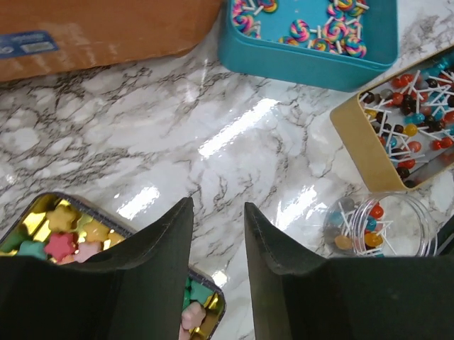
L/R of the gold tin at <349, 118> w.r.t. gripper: right
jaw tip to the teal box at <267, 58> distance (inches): 8
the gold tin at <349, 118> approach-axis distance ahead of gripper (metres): 0.16
